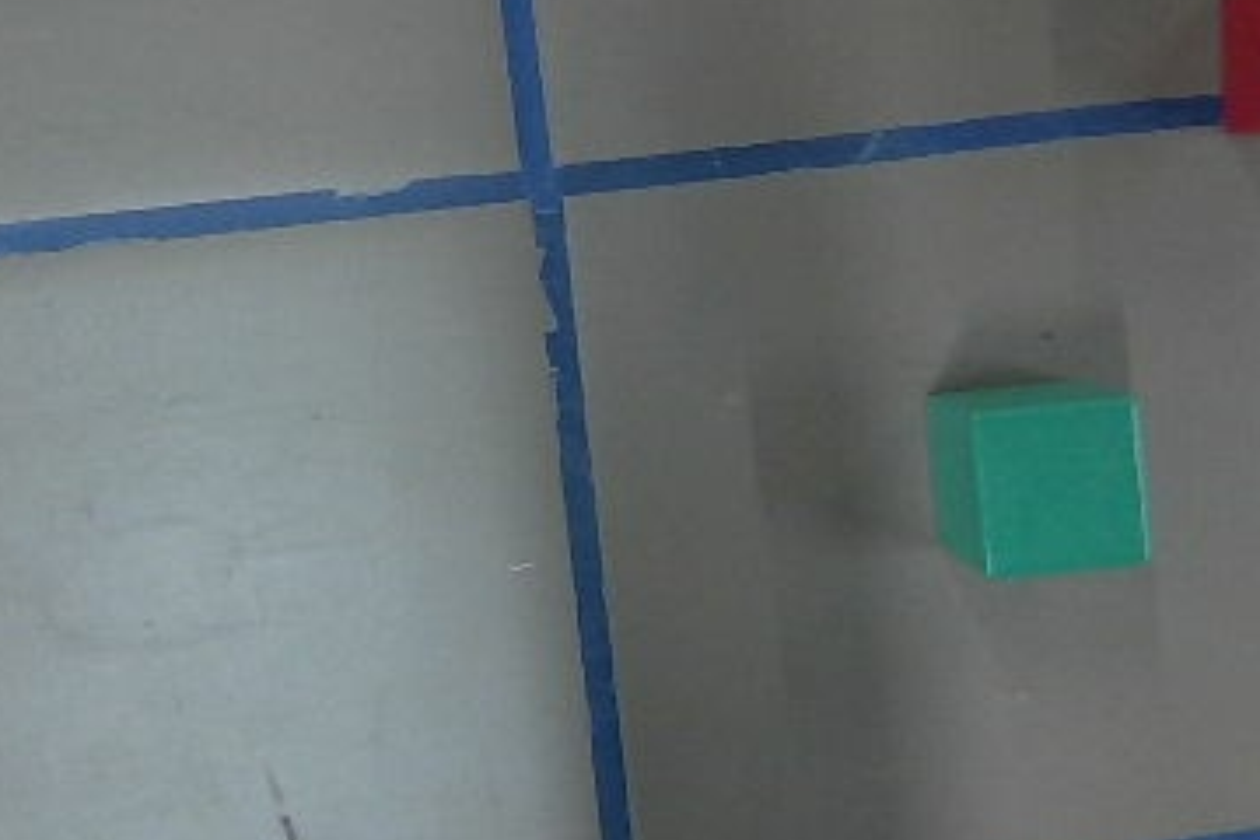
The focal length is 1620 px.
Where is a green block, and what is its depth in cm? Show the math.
Location: (1037, 463)
Edge pixels: (932, 489), (1141, 470)
Size in pixels = √((1141 - 932)² + (489 - 470)²) = 210 px
True size ≈ 6.1 cm
Distance = focal length · true size / size in pixels = 1620 · 6.1 / 210 = 47.1 cm
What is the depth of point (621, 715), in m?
0.511
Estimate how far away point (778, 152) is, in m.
0.503
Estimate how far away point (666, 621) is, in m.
0.510
